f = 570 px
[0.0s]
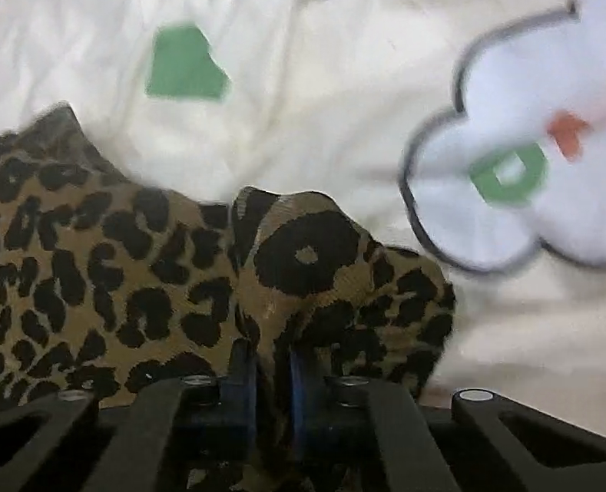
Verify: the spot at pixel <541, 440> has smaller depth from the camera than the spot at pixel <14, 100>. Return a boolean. True
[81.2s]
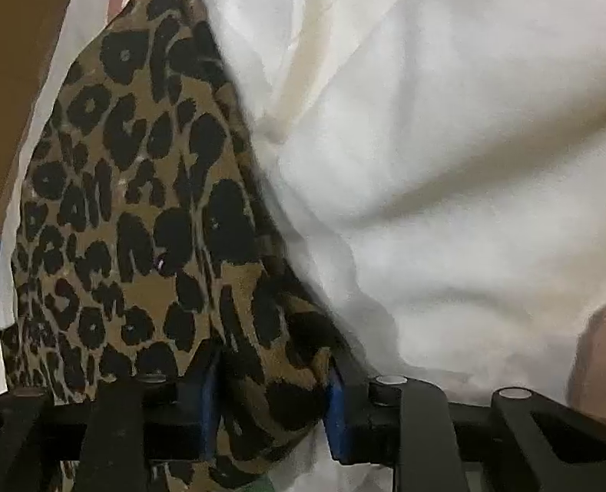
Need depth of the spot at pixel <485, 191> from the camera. 11.3 cm.
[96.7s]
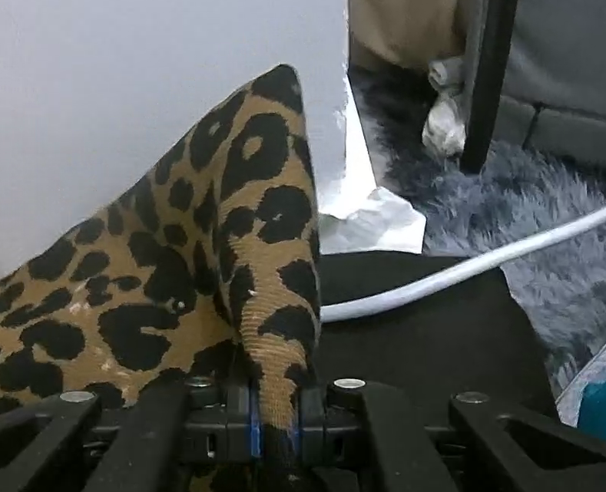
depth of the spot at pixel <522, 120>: 39.6 cm.
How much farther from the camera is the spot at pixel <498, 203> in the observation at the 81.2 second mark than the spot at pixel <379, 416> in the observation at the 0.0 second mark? 2.8 cm.
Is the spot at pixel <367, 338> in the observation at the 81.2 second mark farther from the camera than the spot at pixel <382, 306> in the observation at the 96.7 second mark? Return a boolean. False
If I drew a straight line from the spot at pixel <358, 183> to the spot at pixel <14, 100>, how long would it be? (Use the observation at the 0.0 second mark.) 23.4 cm.
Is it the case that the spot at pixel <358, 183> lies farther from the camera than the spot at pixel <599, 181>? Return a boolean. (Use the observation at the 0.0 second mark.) True
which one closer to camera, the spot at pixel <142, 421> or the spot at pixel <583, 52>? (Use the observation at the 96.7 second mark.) The spot at pixel <142, 421>.
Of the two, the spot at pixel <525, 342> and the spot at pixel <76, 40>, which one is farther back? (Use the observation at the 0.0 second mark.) The spot at pixel <76, 40>.
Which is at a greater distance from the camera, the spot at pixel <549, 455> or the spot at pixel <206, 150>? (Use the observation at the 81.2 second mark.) The spot at pixel <206, 150>.
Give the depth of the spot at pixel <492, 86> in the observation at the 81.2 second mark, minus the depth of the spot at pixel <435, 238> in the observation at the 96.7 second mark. -26.1 cm.
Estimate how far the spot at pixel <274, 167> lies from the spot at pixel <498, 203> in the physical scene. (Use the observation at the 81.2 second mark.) 6.7 cm.
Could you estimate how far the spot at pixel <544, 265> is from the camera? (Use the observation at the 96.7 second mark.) 34.0 cm.
